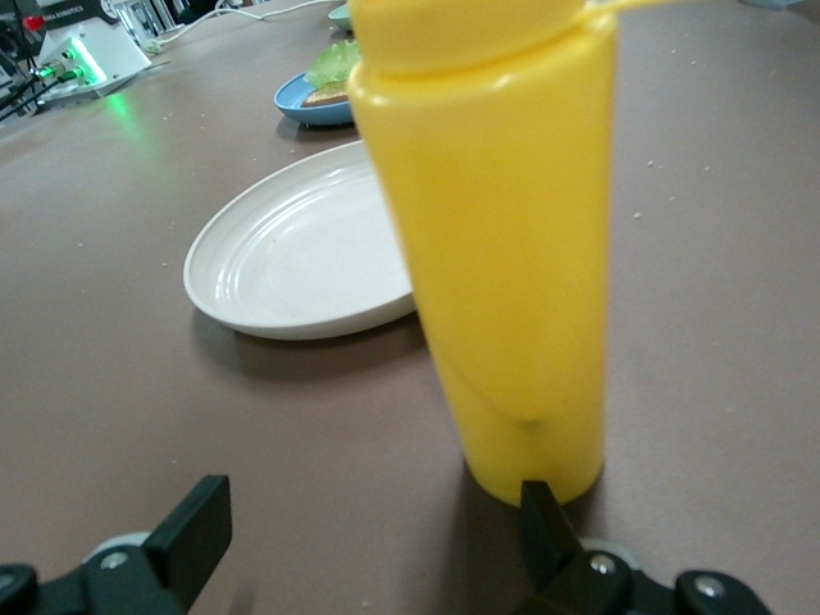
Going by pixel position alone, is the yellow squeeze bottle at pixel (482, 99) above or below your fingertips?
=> Above.
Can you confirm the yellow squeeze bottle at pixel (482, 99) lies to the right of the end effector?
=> Yes.
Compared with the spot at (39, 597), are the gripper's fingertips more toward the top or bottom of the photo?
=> Top.
